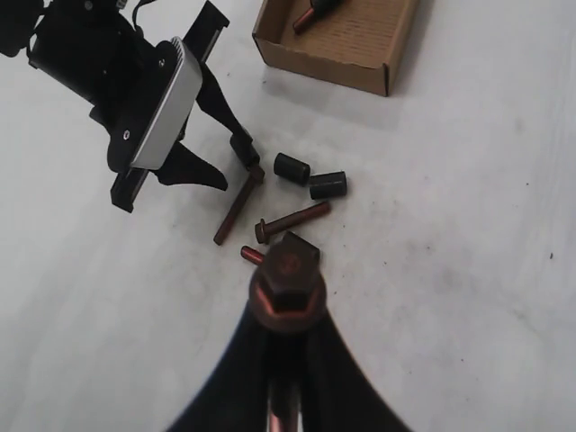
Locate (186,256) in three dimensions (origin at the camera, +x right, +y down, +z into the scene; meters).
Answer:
(-0.096, 0.055, 0.428)

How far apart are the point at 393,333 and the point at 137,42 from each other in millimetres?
285

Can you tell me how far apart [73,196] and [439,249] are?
38.2 centimetres

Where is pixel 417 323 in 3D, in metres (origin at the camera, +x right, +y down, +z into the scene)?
(0.098, 0.096, 0.348)

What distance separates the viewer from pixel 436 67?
0.42 metres

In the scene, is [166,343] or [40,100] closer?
[166,343]

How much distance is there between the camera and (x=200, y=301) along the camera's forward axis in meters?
0.41

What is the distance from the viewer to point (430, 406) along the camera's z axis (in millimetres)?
326

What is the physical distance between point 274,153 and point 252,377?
36.0 centimetres

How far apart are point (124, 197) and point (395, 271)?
21.5 centimetres

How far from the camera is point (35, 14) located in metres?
0.30

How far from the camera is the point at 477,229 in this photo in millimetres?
359

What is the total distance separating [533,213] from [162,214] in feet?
1.08

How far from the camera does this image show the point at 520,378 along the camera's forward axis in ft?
1.04

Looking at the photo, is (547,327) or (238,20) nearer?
(547,327)

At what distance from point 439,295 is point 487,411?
0.08 metres

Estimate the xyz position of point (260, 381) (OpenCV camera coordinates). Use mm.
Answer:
(-5, 36, 89)

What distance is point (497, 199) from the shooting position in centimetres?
36.3

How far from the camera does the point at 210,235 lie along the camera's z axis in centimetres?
42.8

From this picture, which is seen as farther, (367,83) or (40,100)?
(40,100)

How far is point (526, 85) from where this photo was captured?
0.39 metres
